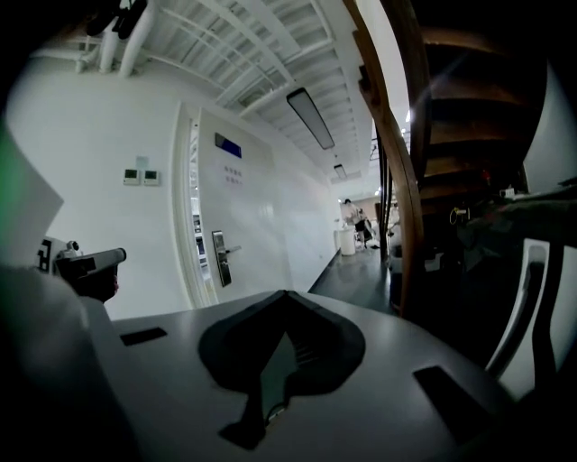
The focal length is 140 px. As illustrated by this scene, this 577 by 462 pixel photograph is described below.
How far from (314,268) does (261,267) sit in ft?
4.549

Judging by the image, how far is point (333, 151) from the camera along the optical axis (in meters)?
2.616

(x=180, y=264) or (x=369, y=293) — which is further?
(x=369, y=293)

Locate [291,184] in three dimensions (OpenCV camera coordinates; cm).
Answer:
(7.9, -60.9, 191.8)

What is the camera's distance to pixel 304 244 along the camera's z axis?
200.9 centimetres

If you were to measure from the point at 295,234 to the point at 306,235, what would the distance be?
14.01 inches

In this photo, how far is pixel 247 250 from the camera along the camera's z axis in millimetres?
985

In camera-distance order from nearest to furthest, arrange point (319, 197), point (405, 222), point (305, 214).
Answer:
point (405, 222) → point (305, 214) → point (319, 197)

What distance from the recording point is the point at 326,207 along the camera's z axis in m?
3.504

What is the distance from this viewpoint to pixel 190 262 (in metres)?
0.690

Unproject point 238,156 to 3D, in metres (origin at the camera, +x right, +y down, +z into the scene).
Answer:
(-0.389, -0.573, 1.010)

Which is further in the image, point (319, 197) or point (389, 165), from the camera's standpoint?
point (319, 197)

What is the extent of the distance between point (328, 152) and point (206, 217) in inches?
111.51

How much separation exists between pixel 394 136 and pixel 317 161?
8.039 ft

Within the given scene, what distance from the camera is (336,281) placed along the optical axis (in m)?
2.241

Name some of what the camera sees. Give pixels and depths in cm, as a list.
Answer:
- blue wall sign (228, 144): 91.1 cm

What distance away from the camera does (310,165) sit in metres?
2.873

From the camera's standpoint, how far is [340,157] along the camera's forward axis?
2.927 metres
